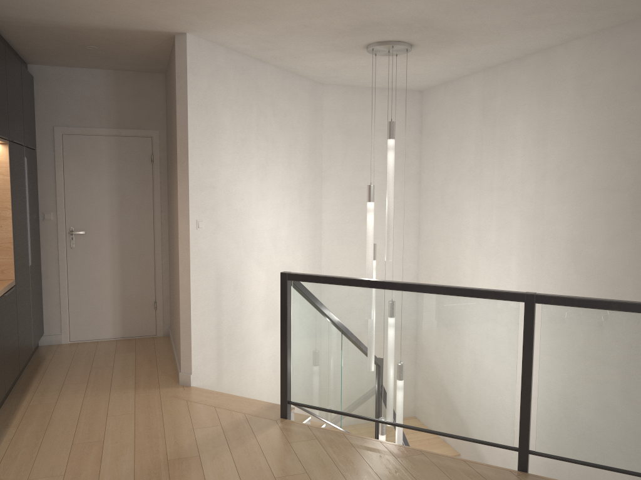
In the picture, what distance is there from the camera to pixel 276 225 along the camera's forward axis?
5.39m

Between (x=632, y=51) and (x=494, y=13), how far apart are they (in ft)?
3.29

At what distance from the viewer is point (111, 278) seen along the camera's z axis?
5.61 metres

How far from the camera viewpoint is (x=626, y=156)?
3813 millimetres

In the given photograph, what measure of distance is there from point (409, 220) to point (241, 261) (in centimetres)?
249

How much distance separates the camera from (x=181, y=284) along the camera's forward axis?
4.33 meters

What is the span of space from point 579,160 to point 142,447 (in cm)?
367

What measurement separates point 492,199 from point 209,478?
11.8 feet

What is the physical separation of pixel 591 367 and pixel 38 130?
5.04 m

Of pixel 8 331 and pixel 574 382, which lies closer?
pixel 574 382

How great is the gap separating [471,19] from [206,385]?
134 inches

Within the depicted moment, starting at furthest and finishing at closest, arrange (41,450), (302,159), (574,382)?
(302,159)
(41,450)
(574,382)

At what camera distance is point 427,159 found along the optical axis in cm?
642

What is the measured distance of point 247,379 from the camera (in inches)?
199

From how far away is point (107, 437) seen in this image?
347 cm

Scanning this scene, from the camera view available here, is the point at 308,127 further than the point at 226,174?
Yes

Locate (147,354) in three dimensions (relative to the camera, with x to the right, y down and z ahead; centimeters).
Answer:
(-162, 107, 520)

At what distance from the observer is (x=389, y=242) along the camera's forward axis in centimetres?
445

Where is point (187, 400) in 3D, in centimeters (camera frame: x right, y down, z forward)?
(-98, 118, 407)

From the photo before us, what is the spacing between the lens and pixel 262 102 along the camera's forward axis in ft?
16.6

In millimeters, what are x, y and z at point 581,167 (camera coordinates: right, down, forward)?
(1972, -552, 4199)

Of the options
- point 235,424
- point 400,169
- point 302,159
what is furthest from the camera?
point 400,169

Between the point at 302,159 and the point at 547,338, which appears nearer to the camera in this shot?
the point at 547,338
